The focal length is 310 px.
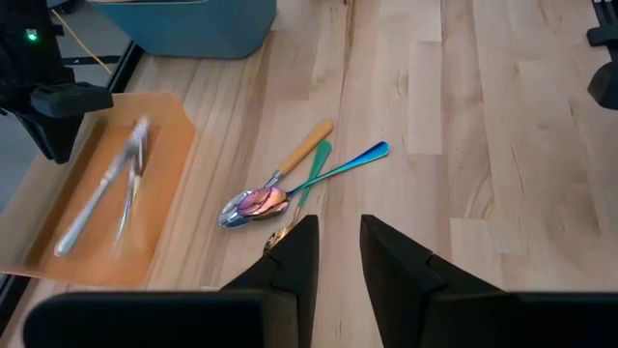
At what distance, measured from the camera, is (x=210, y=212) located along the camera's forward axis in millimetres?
404

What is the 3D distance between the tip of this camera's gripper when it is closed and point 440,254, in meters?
0.258

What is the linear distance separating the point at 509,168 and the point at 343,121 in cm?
20.7

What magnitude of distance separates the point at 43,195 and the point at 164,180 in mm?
181

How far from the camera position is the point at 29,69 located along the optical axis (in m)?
0.296

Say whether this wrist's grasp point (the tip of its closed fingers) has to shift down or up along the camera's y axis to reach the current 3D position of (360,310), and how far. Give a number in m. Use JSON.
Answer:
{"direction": "down", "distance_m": 0.117}

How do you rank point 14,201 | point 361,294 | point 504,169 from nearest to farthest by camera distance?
point 361,294
point 504,169
point 14,201

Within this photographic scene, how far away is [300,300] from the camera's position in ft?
0.207

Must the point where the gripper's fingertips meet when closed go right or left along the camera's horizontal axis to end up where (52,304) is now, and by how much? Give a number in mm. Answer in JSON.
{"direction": "left", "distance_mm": 39}

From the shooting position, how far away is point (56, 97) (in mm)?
269

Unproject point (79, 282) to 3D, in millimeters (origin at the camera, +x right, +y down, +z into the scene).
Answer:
(-290, 132, 387)

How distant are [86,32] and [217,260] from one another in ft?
8.951

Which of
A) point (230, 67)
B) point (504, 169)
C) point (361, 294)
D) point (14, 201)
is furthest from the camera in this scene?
point (230, 67)

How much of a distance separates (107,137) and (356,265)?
441mm

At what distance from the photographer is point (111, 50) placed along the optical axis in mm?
2124

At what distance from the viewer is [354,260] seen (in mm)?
341

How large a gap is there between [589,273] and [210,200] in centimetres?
42.0

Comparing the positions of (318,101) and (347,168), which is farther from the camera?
(318,101)

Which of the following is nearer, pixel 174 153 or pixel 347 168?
pixel 347 168

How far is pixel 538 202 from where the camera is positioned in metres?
0.331

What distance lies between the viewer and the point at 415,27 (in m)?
0.479

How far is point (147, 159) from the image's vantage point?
0.458 meters

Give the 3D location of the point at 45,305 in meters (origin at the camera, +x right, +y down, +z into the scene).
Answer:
(-0.030, 0.015, 0.035)

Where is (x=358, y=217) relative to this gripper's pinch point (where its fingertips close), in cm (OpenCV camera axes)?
(4.4, 2.7, 25.3)

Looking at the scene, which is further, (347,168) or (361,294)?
(347,168)

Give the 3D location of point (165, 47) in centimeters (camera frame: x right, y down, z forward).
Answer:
(-25.1, -22.2, 53.3)

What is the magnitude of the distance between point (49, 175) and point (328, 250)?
1.337ft
